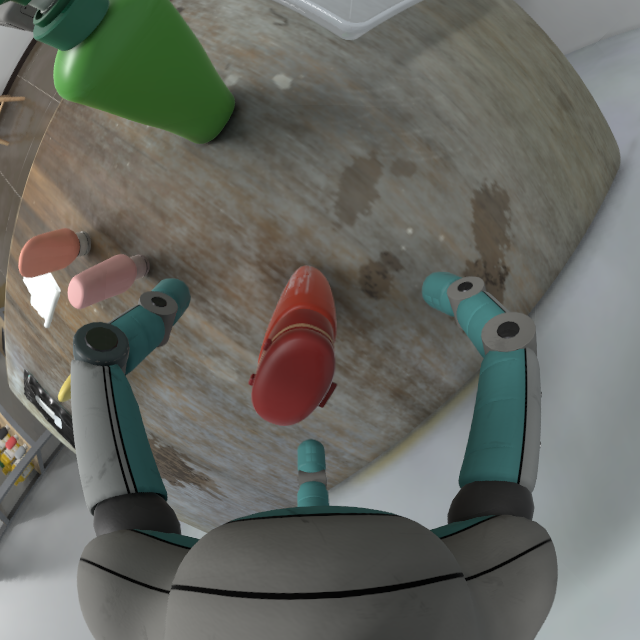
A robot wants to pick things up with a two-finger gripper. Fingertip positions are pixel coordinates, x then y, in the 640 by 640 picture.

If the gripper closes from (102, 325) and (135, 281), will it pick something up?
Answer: No

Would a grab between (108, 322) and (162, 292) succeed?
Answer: No

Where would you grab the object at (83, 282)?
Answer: [[84, 267], [115, 297]]

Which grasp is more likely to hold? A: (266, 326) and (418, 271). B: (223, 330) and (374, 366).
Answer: B

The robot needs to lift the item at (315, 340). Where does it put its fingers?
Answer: [[245, 339], [352, 365]]

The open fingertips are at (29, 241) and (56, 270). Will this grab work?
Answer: Yes

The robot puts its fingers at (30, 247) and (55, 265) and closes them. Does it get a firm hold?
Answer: Yes

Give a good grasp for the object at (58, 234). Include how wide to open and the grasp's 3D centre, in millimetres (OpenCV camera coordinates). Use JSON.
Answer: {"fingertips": [[38, 290], [49, 217]], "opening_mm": 88, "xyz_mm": [-295, -68, 178]}

